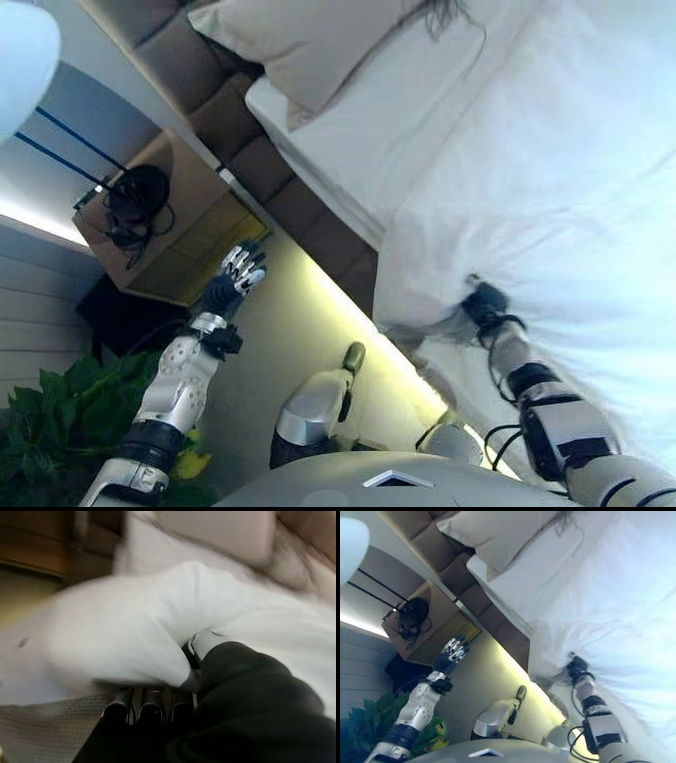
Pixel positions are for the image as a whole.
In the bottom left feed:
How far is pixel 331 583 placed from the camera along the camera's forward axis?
35.30 inches

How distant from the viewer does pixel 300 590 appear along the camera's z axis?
0.849m

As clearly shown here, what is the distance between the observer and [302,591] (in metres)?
0.853

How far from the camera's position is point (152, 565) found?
0.431m

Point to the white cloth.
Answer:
(131, 637)

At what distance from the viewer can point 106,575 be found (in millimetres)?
598
